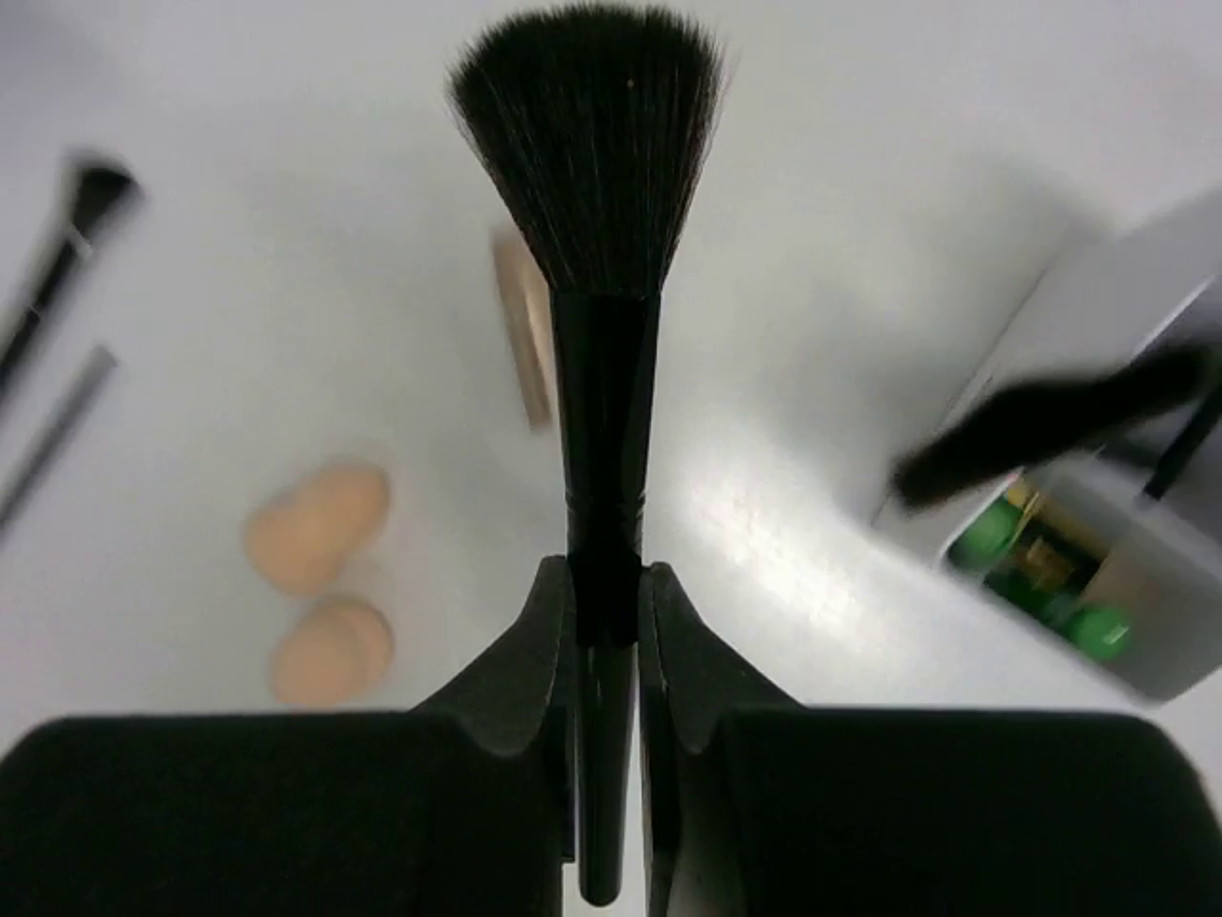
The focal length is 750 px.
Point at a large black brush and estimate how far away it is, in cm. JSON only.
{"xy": [1033, 421], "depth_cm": 17.8}
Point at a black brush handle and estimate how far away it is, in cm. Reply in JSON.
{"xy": [604, 333], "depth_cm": 11.6}
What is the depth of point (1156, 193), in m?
0.311
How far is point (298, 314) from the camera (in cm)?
31.3
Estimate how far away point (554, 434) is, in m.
0.315
